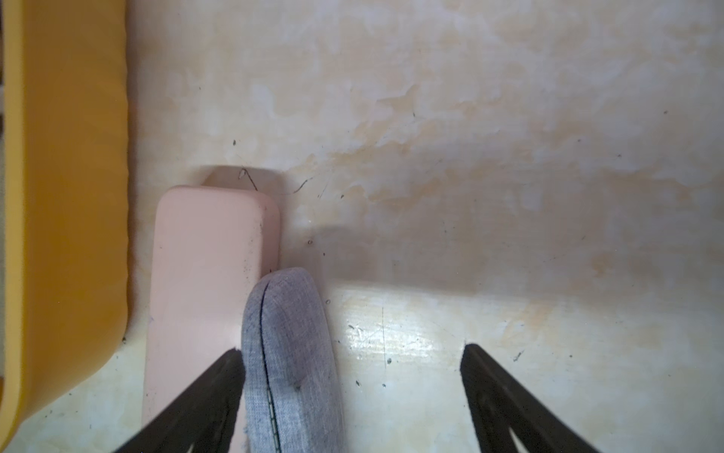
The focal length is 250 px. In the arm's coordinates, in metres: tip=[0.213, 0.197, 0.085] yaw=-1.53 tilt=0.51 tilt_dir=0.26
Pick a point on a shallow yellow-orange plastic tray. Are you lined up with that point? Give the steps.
Shallow yellow-orange plastic tray: at (66, 106)
Where the gripper would land: (370, 306)
Gap right in the picture: about -0.161 m
Gap up in the picture: about 0.109 m
Picture right, in the arm's axes = (cos(yaw), sin(yaw)) = (cos(-1.53), sin(-1.53)) = (0.041, -0.999)
Picture up, in the arm's axes = (-sin(yaw), cos(yaw)) = (0.999, 0.041)
Move = gap right * picture right + gap up * picture up = -0.161 * (0.041, -0.999) + 0.109 * (0.999, 0.041) = (0.102, 0.165) m
Target = tip + move = (0.213, 0.197) + (0.102, 0.165) = (0.315, 0.362) m
Distance to move = sqrt(0.102^2 + 0.165^2) = 0.194 m
Lined up (within 0.02 m)? 0.194 >= 0.02, so no
